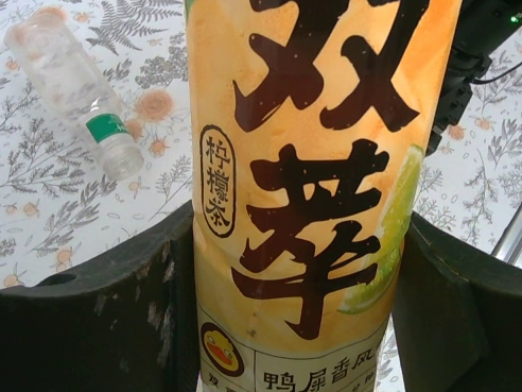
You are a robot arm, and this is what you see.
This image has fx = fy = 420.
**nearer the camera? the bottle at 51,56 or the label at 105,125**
label

